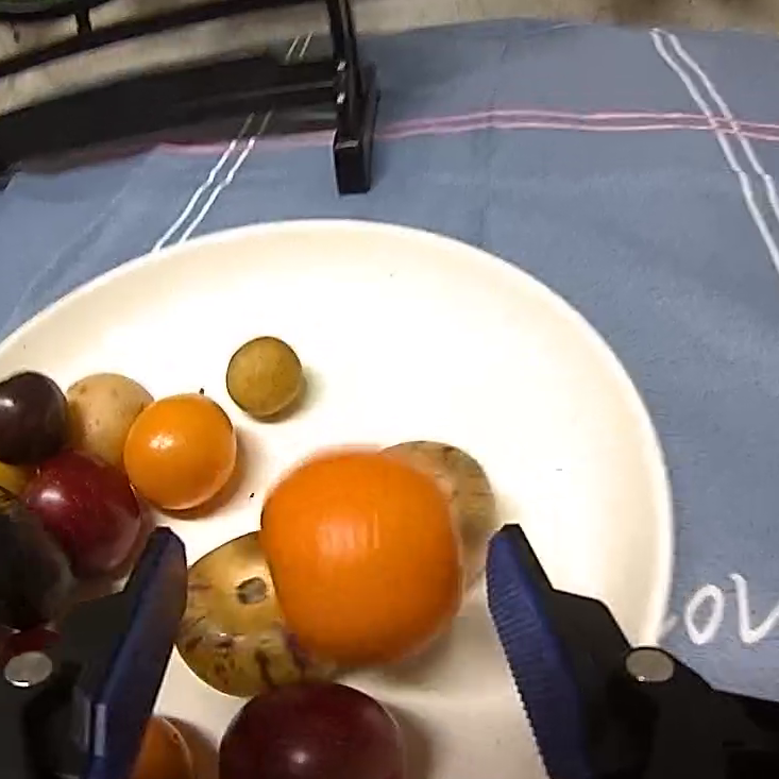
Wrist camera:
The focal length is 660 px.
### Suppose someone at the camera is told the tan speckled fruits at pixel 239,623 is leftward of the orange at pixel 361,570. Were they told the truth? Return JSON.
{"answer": "yes"}

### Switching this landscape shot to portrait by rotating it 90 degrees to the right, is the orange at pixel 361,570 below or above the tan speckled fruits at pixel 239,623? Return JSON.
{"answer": "below"}

